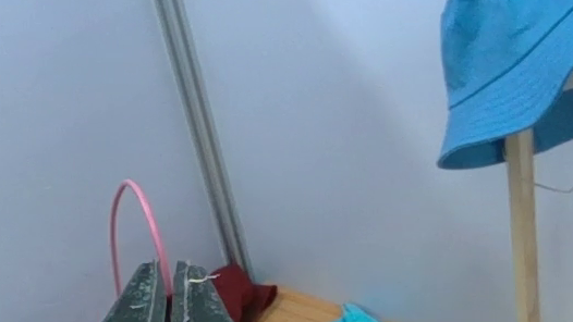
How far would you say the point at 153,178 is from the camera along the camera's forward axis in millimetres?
1091

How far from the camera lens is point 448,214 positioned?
0.933 m

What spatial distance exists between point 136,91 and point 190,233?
26.5cm

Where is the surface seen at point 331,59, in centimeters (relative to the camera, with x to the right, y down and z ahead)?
(5.3, -13.0, 93.4)

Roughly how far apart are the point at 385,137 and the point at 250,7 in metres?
0.255

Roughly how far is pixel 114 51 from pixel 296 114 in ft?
0.914

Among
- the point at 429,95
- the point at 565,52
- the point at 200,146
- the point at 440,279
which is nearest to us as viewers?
the point at 565,52

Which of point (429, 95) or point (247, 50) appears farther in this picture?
point (247, 50)

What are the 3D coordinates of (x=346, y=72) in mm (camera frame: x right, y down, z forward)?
(72, -112, 925)

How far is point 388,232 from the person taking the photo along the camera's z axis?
39.79 inches

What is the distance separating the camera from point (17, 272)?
3.026ft

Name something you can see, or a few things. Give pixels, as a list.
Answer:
- thin pink cable (133, 186)

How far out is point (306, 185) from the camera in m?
1.069

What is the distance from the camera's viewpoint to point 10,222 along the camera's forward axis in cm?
90.6

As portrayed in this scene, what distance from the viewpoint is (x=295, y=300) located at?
118.5 cm

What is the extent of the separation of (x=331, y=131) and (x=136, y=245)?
1.156ft

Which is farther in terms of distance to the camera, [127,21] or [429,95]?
[127,21]

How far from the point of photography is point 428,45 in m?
0.840
